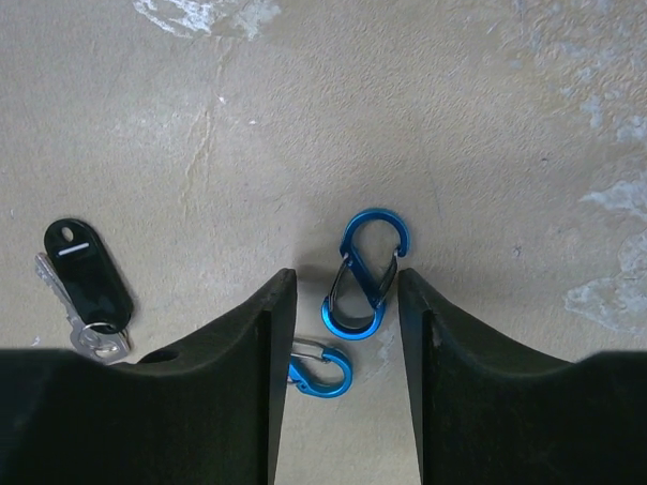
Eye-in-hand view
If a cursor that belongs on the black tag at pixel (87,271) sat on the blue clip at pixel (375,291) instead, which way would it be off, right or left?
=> Right
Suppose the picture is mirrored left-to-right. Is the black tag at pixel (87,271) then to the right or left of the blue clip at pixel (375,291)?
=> Right
